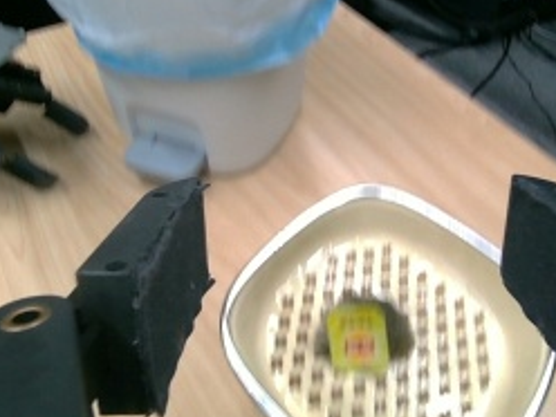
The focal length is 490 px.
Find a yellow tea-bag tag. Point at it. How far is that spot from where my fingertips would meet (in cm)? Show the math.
Where the fingertips would meet: pixel (351, 200), depth: about 11.2 cm
Yellow tea-bag tag: pixel (355, 319), depth: about 25.0 cm
Ahead = object depth - fingertip depth = 25.0 - 11.2 = 13.8 cm
Right of the fingertips: about 1.3 cm
Down from the fingertips: about 6.9 cm
Total distance = sqrt(ahead^2 + right^2 + down^2) = sqrt(13.8^2 + 1.3^2 + 6.9^2) = 15.5 cm
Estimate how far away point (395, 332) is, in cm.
25.2
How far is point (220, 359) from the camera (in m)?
0.341
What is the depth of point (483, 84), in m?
1.679
